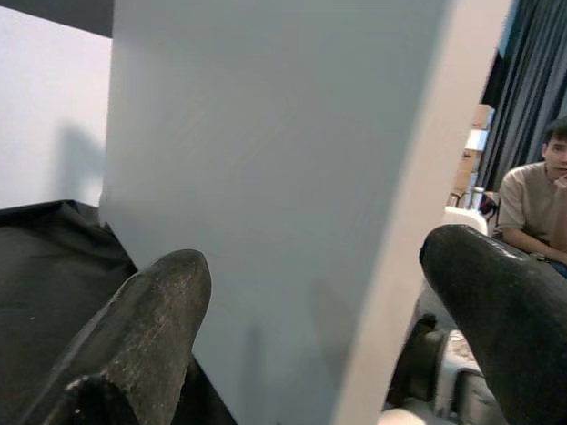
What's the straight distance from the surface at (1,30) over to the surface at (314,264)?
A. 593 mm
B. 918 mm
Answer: A.
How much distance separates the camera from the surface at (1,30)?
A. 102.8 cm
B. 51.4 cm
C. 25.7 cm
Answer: B.
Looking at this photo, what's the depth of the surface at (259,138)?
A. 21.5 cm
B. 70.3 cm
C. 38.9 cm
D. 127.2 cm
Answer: A.
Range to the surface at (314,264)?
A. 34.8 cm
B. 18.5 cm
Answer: B.
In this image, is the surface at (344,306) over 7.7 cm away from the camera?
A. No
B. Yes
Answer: B.
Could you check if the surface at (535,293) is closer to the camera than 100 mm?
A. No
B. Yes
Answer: B.
